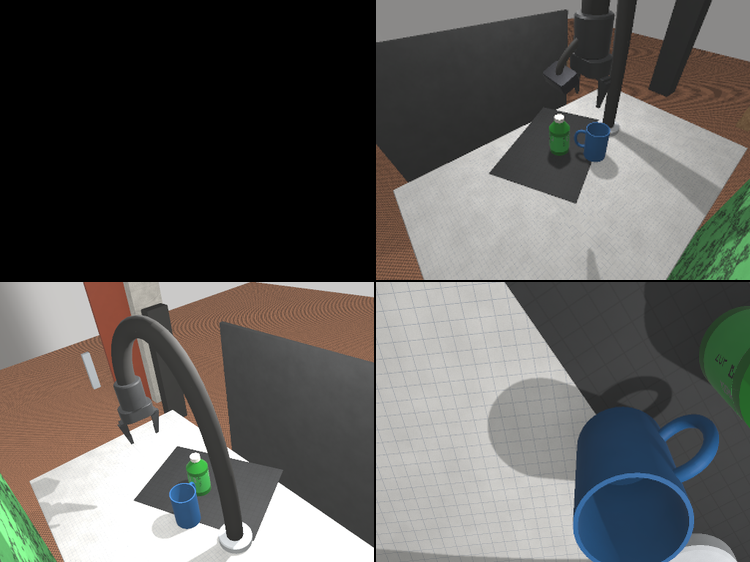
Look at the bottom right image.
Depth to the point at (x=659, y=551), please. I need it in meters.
0.267 meters
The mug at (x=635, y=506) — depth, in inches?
12.8 inches
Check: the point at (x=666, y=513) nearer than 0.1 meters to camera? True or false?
false
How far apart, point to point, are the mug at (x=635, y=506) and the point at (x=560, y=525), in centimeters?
8.8 centimeters
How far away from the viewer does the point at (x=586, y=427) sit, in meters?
0.333 meters
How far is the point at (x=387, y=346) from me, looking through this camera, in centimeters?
33.0 centimeters
